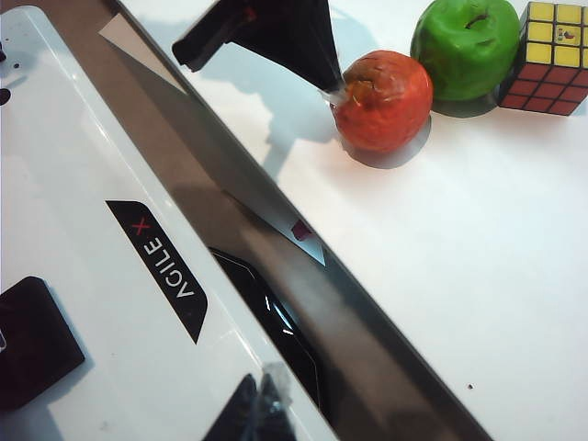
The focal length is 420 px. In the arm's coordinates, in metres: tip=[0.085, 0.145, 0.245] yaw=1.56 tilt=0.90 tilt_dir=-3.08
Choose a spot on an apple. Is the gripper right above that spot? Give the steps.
Apple: at (464, 39)
Going straight down, the gripper lands at: (334, 370)
Gap right in the image ≈ 0.107 m
Gap up in the image ≈ 0.226 m
Image right, in the arm's axes = (cos(yaw), sin(yaw)) = (cos(1.56), sin(1.56)) = (0.011, 1.000)
Image up, in the arm's axes = (-sin(yaw), cos(yaw)) = (-1.000, 0.011)
Move = gap right * image right + gap up * image up = 0.107 * (0.011, 1.000) + 0.226 * (-1.000, 0.011) = (-0.225, 0.109) m
New position = tip + move = (0.085, 0.145) + (-0.225, 0.109) = (-0.140, 0.254) m
Length of the move = sqrt((-0.225)^2 + 0.109^2) = 0.250 m
Lined up (within 0.02 m)? 0.250 >= 0.02, so no
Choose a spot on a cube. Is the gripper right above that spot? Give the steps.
Cube: at (546, 82)
Going straight down, the gripper lands at: (334, 370)
Gap right in the image ≈ 0.173 m
Gap up in the image ≈ 0.210 m
Image right, in the arm's axes = (cos(yaw), sin(yaw)) = (cos(1.56), sin(1.56)) = (0.011, 1.000)
Image up, in the arm's axes = (-sin(yaw), cos(yaw)) = (-1.000, 0.011)
Move = gap right * image right + gap up * image up = 0.173 * (0.011, 1.000) + 0.210 * (-1.000, 0.011) = (-0.208, 0.175) m
New position = tip + move = (0.085, 0.145) + (-0.208, 0.175) = (-0.123, 0.320) m
Length of the move = sqrt((-0.208)^2 + 0.175^2) = 0.272 m
Lined up (within 0.02 m)? 0.272 >= 0.02, so no
